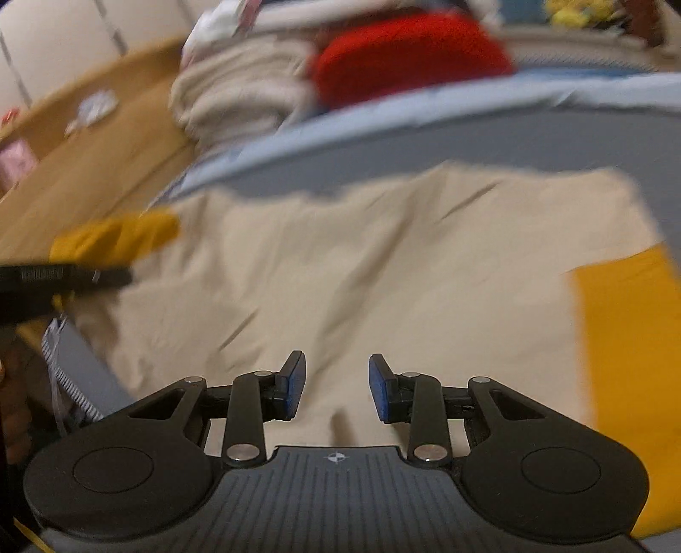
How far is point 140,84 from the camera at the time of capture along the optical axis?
0.92 m

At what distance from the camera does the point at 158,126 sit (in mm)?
1032

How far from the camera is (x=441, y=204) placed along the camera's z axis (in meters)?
0.30

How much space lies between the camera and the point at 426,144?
599mm

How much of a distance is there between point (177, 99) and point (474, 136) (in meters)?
1.15

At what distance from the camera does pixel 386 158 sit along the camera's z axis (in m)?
0.61

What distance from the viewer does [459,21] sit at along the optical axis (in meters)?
0.68

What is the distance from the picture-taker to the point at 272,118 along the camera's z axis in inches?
37.41

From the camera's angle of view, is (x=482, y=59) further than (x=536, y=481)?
Yes

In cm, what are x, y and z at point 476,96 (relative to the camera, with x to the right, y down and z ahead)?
(34.4, -47.7, 65.4)

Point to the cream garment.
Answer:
(341, 264)

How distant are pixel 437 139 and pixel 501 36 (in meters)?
0.91

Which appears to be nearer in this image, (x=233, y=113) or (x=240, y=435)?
(x=240, y=435)

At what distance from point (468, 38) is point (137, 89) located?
120.9cm

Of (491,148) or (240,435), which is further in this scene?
(491,148)

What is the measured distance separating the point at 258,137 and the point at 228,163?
0.506ft

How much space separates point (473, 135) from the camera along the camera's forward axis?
0.57m

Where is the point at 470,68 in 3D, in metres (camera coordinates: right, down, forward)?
(0.362, -0.600, 0.683)
